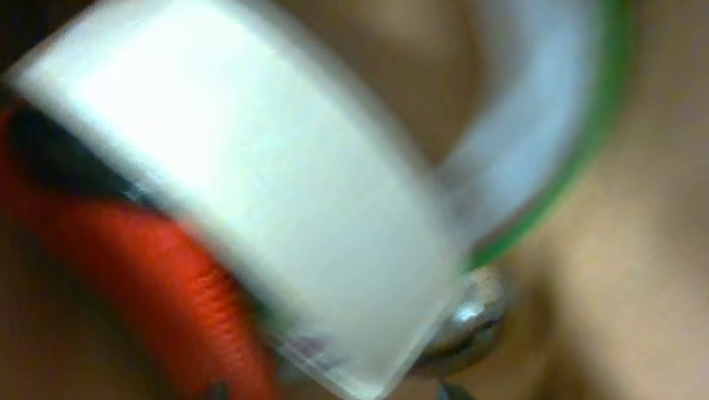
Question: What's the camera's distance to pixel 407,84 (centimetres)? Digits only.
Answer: 14.7

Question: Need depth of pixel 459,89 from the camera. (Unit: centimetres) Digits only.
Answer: 15.0

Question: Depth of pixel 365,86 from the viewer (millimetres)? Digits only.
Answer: 145

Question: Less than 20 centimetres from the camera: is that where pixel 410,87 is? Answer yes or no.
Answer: yes

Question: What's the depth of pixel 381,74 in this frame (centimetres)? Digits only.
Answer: 14.5

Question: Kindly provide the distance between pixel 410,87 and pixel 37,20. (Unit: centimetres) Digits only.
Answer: 10.0

